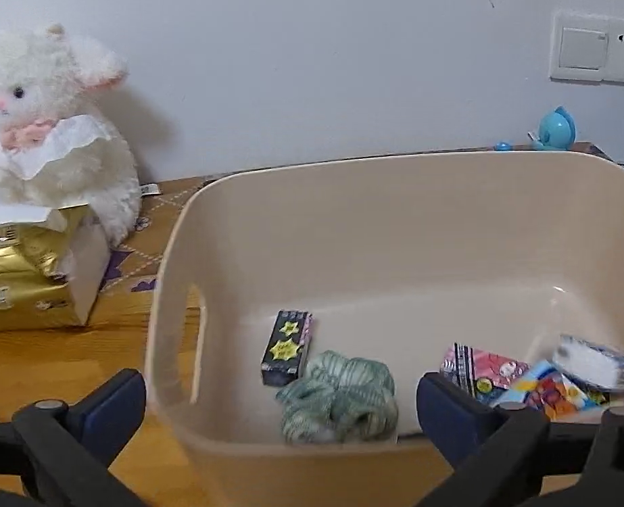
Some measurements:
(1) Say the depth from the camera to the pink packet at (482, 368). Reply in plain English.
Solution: It's roughly 29.5 centimetres from the lens.
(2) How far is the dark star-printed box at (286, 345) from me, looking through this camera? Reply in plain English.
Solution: Approximately 32.3 centimetres.
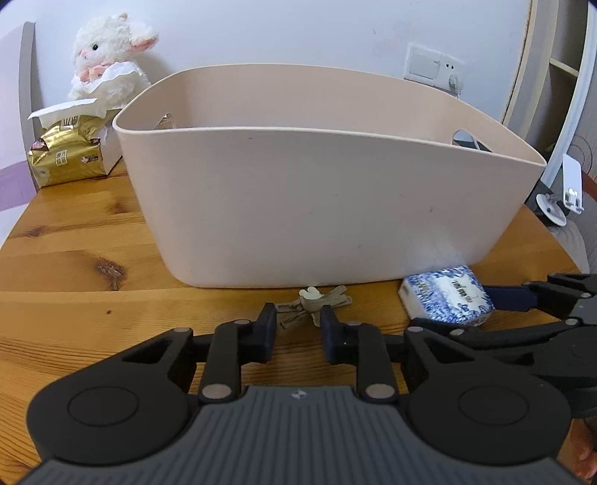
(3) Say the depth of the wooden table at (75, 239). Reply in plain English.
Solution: It's roughly 20.6 centimetres from the lens.
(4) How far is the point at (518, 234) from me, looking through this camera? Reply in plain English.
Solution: Approximately 27.9 centimetres.
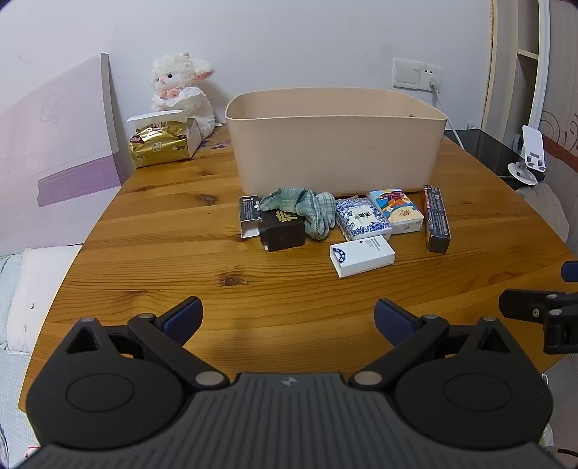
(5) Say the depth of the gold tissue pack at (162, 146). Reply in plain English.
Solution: It's roughly 47.2 centimetres from the lens.
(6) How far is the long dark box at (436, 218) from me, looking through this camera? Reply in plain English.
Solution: Approximately 28.5 centimetres.
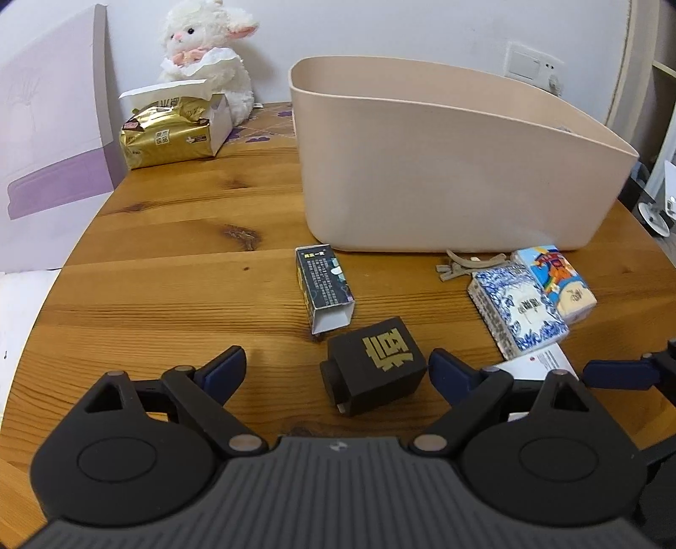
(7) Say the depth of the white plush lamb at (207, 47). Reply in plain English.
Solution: It's roughly 34.4 centimetres from the lens.
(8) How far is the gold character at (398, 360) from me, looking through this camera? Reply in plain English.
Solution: Approximately 14.1 centimetres.
